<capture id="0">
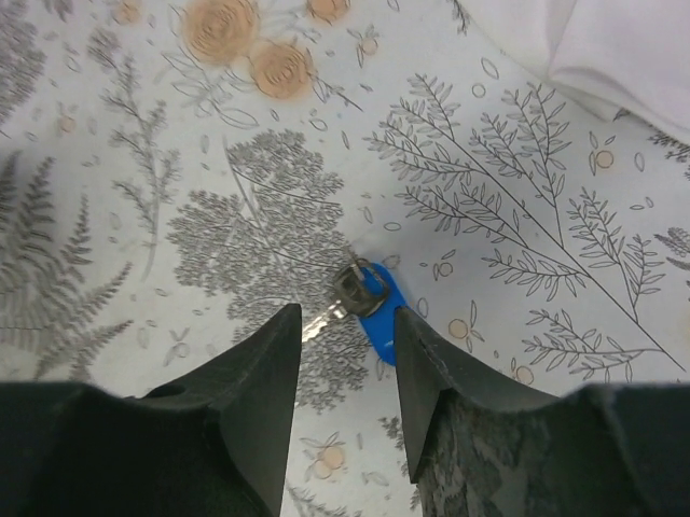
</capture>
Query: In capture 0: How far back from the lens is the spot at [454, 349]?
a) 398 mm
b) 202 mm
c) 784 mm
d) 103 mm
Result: d) 103 mm
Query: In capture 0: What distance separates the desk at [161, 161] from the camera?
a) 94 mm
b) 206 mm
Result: b) 206 mm
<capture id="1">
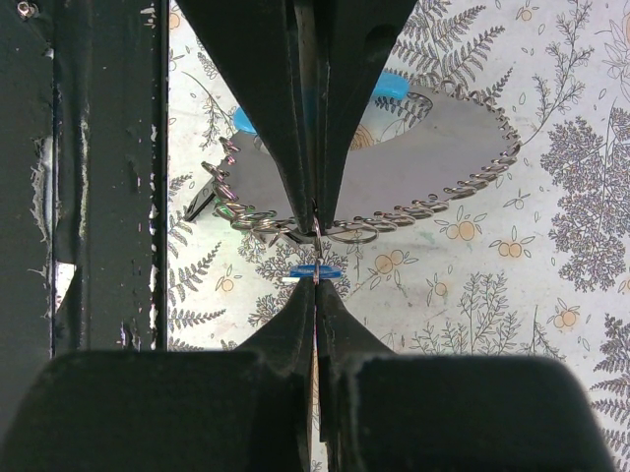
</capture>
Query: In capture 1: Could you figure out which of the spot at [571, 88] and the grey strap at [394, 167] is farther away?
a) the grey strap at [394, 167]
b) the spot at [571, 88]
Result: b) the spot at [571, 88]
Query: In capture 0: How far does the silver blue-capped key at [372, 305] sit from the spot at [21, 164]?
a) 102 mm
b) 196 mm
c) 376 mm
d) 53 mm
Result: b) 196 mm
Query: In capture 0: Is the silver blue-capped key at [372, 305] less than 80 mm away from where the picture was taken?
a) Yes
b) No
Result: b) No
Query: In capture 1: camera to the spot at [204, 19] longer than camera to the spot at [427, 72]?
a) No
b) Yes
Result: a) No
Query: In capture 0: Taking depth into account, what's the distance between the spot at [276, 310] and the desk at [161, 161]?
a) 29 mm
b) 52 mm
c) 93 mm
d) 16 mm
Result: c) 93 mm
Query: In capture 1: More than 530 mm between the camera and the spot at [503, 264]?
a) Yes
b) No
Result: b) No
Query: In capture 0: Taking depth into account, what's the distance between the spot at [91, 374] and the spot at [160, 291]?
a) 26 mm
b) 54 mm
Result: b) 54 mm
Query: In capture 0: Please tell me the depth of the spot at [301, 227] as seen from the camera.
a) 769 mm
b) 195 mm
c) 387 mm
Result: b) 195 mm
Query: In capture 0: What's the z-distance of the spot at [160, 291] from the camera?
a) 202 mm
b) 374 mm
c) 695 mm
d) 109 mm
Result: a) 202 mm
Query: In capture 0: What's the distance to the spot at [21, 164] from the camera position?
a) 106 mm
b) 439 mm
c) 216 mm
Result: c) 216 mm
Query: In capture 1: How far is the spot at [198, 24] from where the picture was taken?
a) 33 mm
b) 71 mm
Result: b) 71 mm
